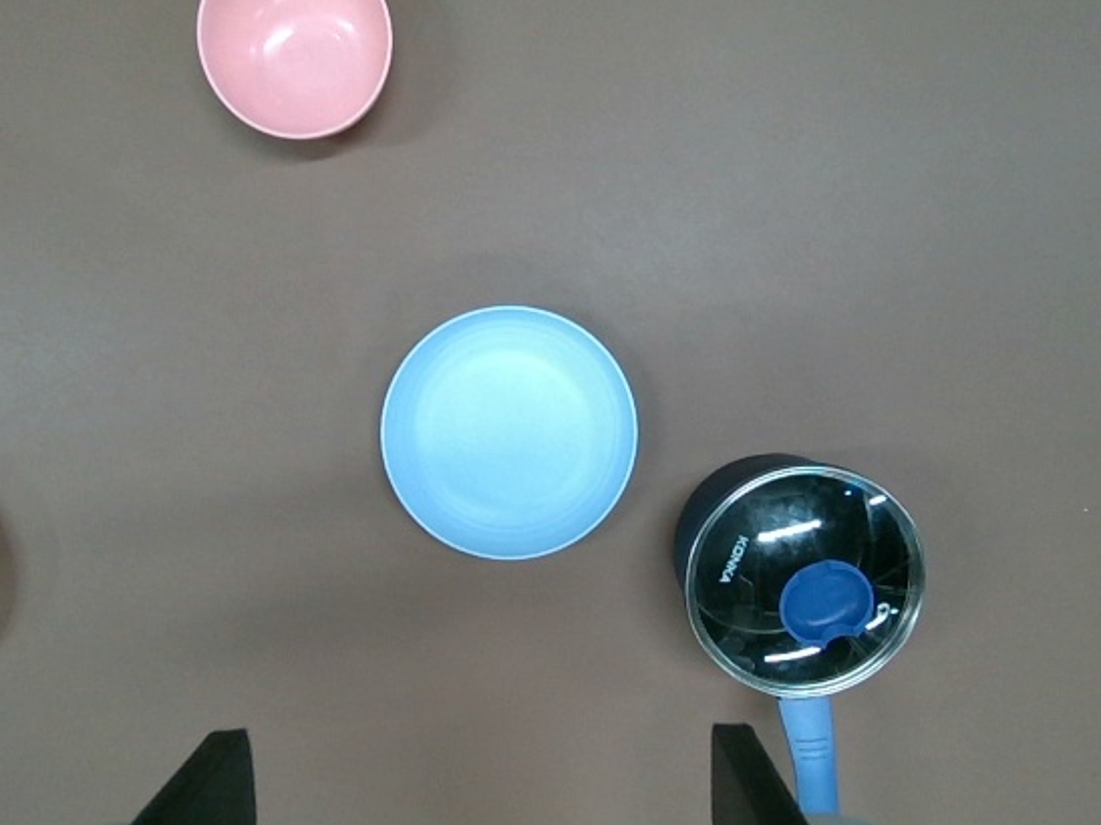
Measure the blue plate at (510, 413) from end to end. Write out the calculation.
Actual size ≈ 20.3 cm
Edges: (381, 432), (637, 432)
Apparent size = 637 - 381 = 256 px
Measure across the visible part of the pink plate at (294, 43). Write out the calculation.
Actual size ≈ 13.7 cm
Edges: (200, 55), (389, 55)
Apparent size = 389 - 200 = 189 px
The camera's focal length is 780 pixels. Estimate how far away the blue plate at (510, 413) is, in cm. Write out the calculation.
Distance from the camera = focal length × actual size / apparent size = 780 × 20.3 / 256 = 61.9 cm
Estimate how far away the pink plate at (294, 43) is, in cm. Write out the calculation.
Distance from the camera = focal length × actual size / apparent size = 780 × 13.7 / 189 = 56.5 cm
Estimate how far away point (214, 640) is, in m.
0.671
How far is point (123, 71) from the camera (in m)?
0.601
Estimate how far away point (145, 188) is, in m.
0.615
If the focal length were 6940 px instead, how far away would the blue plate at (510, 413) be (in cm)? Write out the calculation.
Distance from the camera = focal length × actual size / apparent size = 6940 × 20.3 / 256 = 550.3 cm
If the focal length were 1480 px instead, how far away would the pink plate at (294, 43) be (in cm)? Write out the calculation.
Distance from the camera = focal length × actual size / apparent size = 1480 × 13.7 / 189 = 107.3 cm
